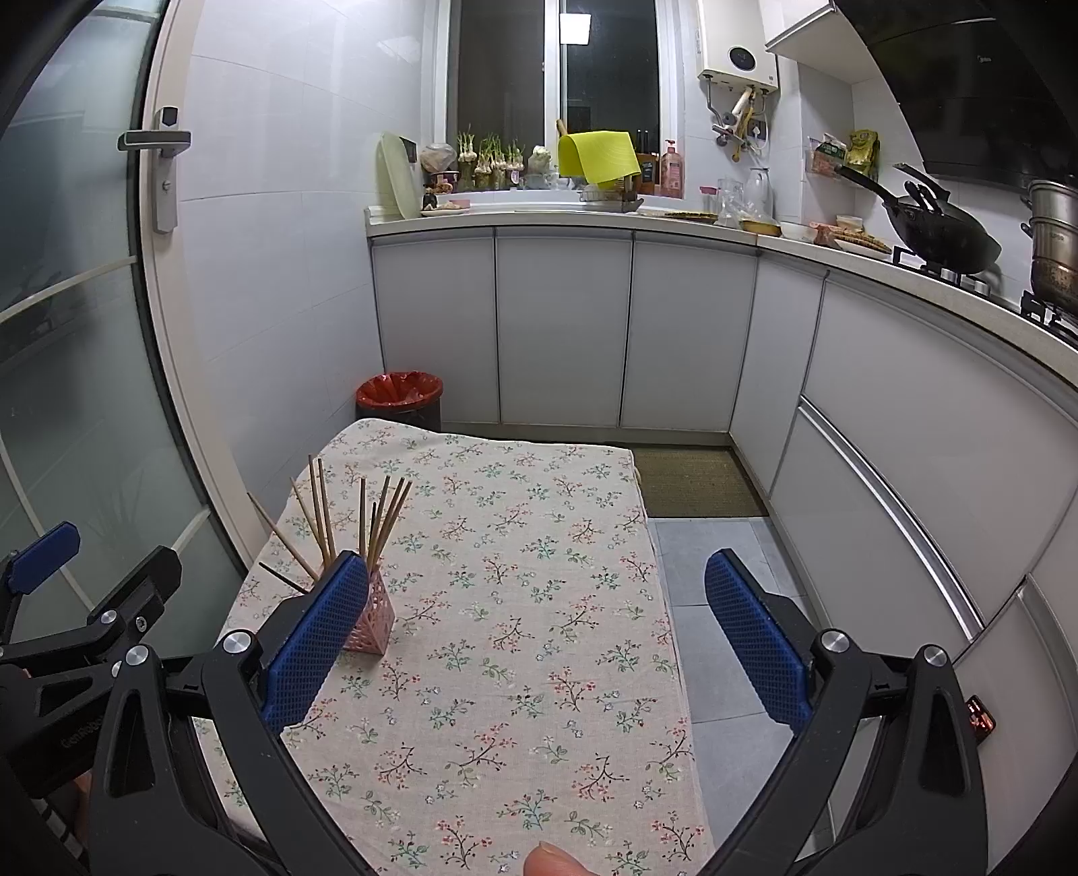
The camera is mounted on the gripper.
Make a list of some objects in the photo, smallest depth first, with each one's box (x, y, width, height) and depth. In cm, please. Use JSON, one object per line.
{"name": "floral tablecloth", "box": [283, 420, 430, 456], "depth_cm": 39.8}
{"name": "yellow-green cloth", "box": [559, 131, 82, 53], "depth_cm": 113.1}
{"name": "trash can", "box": [356, 371, 87, 61], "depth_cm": 120.2}
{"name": "glass pitcher", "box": [744, 167, 29, 55], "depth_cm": 123.4}
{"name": "green floor mat", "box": [631, 446, 136, 72], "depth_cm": 124.6}
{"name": "pink soap bottle", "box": [660, 140, 24, 59], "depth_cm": 136.8}

